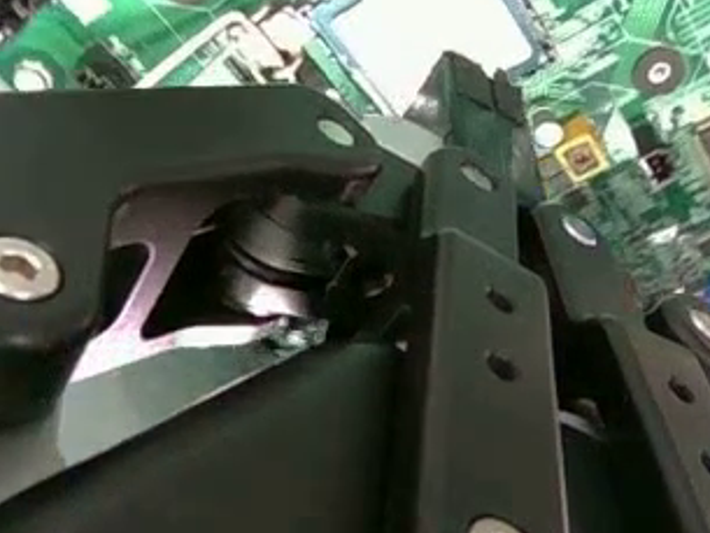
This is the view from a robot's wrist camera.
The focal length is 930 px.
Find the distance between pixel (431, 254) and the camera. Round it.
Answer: About 10 centimeters
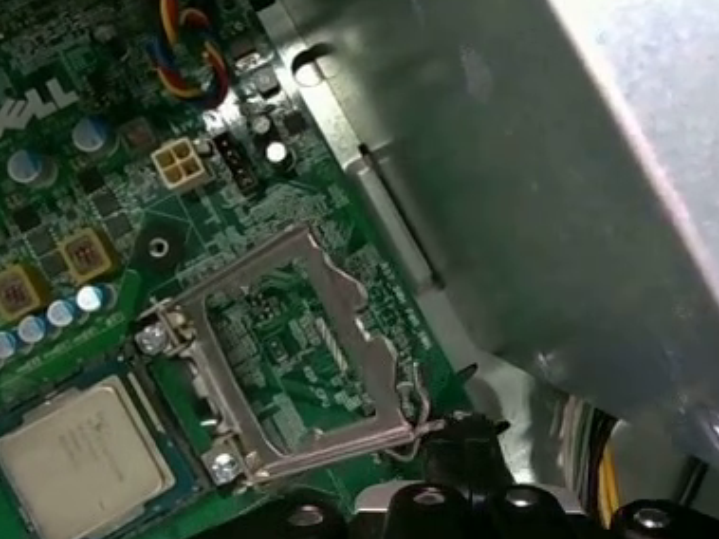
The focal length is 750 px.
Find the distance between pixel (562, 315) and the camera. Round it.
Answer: About 10 centimeters
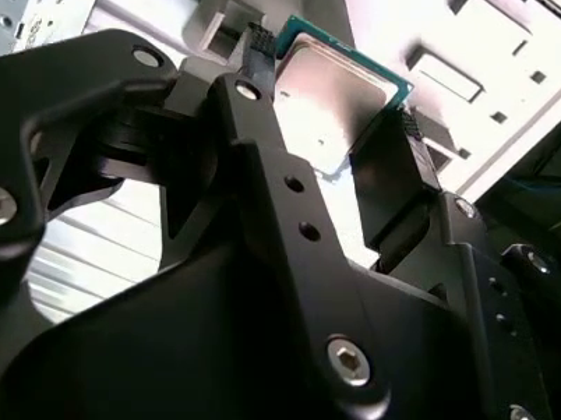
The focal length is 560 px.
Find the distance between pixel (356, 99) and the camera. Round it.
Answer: About 15 centimeters
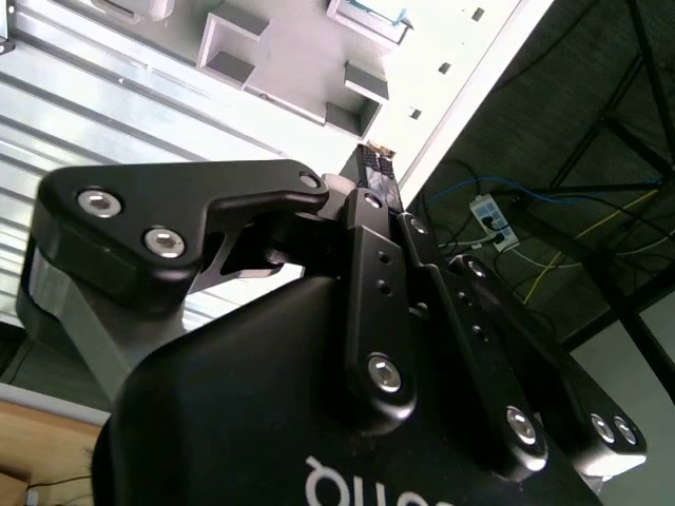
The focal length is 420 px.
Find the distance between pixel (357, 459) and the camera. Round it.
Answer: About 6 centimeters
